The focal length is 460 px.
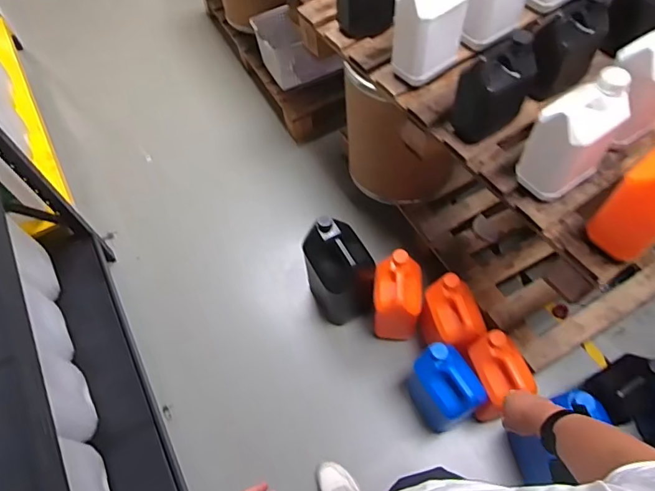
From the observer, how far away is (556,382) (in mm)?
1562

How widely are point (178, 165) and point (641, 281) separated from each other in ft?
5.936

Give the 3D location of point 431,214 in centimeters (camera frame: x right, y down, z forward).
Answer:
(38.5, -11.6, 171.5)

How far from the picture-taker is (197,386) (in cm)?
161.3

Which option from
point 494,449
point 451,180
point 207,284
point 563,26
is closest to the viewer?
point 563,26

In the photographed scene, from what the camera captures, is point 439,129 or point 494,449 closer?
point 439,129

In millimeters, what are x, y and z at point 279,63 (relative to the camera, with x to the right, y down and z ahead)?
(-199, -751, 1915)

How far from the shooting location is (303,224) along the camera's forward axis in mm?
1846

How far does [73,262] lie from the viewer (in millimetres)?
1545

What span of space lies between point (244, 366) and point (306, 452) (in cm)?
36.4

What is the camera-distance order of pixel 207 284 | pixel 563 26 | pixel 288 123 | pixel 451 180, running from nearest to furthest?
pixel 563 26, pixel 451 180, pixel 207 284, pixel 288 123

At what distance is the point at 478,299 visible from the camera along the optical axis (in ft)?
4.953

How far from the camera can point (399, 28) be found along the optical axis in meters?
1.090

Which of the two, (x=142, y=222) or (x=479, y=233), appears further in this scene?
(x=142, y=222)

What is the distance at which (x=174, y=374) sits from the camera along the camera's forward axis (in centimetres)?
160.2

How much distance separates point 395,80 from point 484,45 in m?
0.246

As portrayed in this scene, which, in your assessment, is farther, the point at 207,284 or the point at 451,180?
the point at 207,284

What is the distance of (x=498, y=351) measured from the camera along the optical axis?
4.087 ft

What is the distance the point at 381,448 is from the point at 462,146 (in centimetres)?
100.7

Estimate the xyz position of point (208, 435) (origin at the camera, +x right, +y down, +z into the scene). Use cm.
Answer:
(-39.8, 63.3, 155.1)

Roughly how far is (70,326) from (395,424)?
3.500ft

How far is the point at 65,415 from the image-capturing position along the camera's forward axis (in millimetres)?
1191

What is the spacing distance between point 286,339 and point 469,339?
0.692 metres
